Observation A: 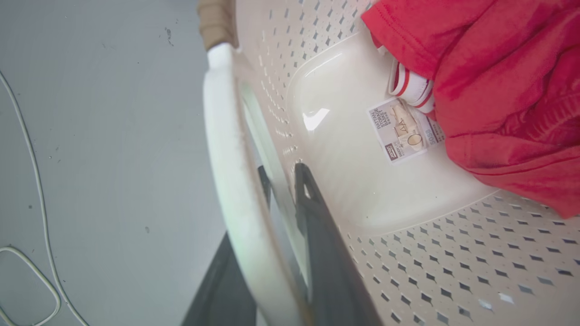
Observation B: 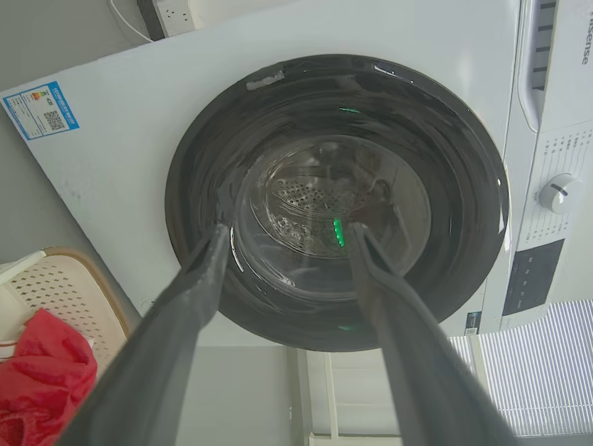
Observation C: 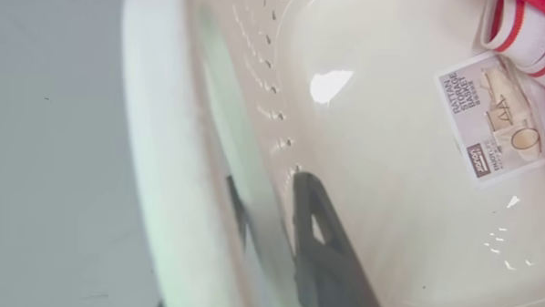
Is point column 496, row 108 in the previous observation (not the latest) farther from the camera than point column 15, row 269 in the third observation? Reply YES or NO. YES
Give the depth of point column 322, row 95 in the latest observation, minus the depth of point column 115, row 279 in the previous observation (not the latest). -0.362 metres
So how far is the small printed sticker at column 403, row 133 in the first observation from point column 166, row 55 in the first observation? 0.404 metres
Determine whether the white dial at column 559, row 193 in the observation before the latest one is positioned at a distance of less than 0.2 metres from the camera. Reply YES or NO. NO
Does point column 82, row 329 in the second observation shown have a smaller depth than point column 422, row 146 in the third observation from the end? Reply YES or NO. NO
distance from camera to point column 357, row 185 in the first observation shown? 0.275 metres
